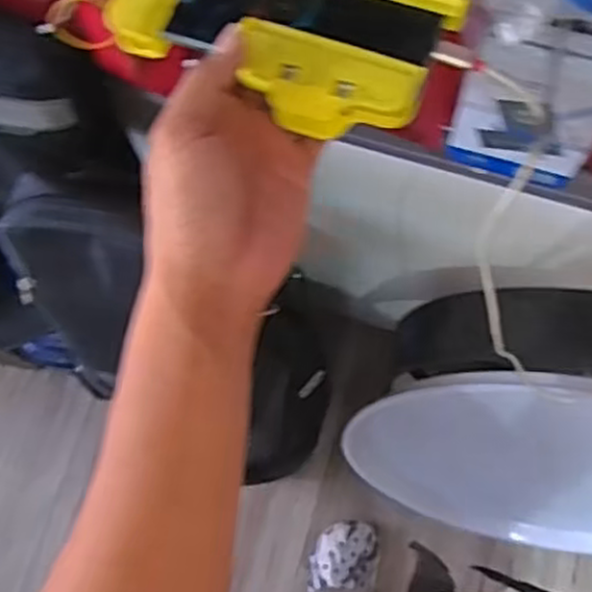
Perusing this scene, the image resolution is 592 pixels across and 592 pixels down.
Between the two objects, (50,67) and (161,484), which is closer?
(161,484)

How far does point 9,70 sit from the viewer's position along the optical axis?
0.58 meters

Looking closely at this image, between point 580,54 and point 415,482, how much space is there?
0.85 m

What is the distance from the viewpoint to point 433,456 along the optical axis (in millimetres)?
1105

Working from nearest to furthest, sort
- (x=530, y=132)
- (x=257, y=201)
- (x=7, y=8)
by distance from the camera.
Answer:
(x=257, y=201) < (x=530, y=132) < (x=7, y=8)

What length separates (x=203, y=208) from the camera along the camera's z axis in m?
0.34

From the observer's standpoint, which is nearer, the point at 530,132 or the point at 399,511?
the point at 530,132

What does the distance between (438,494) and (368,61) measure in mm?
916

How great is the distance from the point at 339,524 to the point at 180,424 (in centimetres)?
99.9

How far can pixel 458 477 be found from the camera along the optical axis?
1.13 metres

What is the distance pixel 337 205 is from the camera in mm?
922

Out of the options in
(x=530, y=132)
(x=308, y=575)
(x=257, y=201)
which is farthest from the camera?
(x=308, y=575)

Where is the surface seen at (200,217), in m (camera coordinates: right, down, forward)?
(-0.043, -0.036, 0.342)

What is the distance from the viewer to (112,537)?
339 mm

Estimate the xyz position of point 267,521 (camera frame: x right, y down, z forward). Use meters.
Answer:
(-0.048, 0.391, 1.338)

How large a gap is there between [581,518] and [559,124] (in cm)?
83.1

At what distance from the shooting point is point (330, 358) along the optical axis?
1.34 metres

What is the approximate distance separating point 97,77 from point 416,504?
84.3cm

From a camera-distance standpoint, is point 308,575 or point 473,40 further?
point 308,575

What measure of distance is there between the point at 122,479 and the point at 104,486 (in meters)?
0.01

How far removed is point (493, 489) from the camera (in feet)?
3.73

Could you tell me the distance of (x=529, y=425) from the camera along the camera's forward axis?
1035 mm

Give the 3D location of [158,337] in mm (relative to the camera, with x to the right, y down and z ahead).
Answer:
(-63, 19, 349)
